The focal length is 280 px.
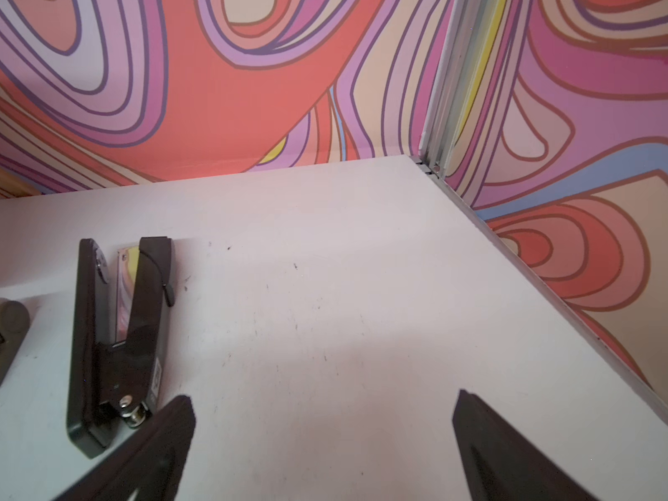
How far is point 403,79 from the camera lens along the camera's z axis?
401mm

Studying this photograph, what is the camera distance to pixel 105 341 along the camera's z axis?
190mm

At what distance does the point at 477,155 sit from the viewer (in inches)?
15.49

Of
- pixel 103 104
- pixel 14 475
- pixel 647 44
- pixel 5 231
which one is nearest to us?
pixel 14 475

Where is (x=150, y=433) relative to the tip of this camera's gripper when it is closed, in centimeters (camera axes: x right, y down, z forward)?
(-4.6, -0.6, -2.4)

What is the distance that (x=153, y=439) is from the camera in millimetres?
71

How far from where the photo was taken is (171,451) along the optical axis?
0.079 m

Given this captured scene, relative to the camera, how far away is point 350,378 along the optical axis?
0.194 metres

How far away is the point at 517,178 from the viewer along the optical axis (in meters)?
0.335

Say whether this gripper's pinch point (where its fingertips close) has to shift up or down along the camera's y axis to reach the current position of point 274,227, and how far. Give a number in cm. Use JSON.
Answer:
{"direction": "up", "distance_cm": 7.3}

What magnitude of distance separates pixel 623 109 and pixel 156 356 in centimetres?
39.5

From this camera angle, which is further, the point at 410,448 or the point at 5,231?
the point at 5,231

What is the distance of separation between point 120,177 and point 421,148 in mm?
452

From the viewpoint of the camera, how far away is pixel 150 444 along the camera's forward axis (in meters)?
0.070

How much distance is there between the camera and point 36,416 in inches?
6.59

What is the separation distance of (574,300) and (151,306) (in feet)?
1.249

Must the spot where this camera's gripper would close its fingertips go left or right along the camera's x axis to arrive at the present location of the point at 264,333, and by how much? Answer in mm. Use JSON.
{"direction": "left", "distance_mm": 53}

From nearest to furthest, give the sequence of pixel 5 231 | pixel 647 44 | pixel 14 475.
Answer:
pixel 14 475, pixel 647 44, pixel 5 231

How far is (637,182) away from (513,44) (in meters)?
0.196

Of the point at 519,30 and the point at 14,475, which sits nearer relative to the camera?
the point at 14,475

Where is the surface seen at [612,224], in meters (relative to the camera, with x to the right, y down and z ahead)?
(0.241, -0.021, 0.247)

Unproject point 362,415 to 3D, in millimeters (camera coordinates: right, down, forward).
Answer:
(18, 97, 178)

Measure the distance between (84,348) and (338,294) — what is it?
17.5 centimetres

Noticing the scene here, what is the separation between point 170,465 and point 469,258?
0.907ft

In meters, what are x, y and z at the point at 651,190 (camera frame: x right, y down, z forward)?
(0.244, -0.043, 0.220)

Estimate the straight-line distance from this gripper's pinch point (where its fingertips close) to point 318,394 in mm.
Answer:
98

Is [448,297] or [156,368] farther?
[448,297]
